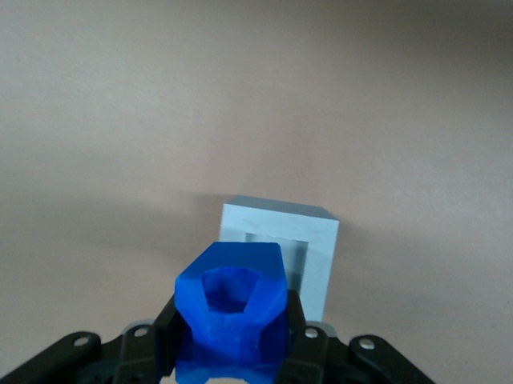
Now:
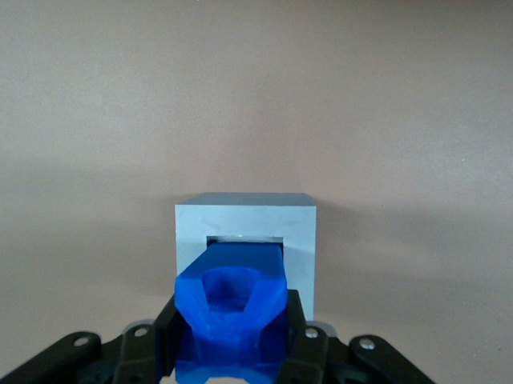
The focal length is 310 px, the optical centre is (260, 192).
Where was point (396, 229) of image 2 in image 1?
[395, 248]
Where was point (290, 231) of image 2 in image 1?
[315, 238]
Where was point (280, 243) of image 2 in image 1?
[305, 247]
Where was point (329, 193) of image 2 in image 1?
[342, 210]
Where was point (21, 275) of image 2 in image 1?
[61, 245]
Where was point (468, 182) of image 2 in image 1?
[460, 217]
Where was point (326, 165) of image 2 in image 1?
[344, 186]
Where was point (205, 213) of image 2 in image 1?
[248, 214]
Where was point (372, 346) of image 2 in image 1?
on the gripper
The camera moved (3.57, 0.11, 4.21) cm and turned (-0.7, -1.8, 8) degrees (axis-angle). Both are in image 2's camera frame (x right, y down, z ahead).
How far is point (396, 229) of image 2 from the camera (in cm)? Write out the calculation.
Match in image 1: (395, 248)
Lens distortion: small
Without the rotation = (395, 248) rotated by (0.7, 1.8, -8) degrees = (413, 225)
Shift in x = 413 - 396 = 17 px
Pixels from centre = 413 - 260 = 153 px
Depth = (focal length * move right - pixels from centre * move ahead) / shift = (310 * 3.57 - 153 * 4.21) / 17 = (1106.7 - 644.13) / 17 = 462.57 / 17 = 27.2 cm
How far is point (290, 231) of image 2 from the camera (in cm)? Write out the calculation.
Match in image 1: (315, 238)
Lens distortion: small
Without the rotation = (315, 238) rotated by (0.7, 1.8, -8) degrees = (331, 226)
Shift in x = 331 - 290 = 41 px
Pixels from centre = 331 - 260 = 71 px
Depth = (focal length * move right - pixels from centre * move ahead) / shift = (310 * 3.57 - 71 * 4.21) / 41 = (1106.7 - 298.91) / 41 = 807.79 / 41 = 19.7 cm
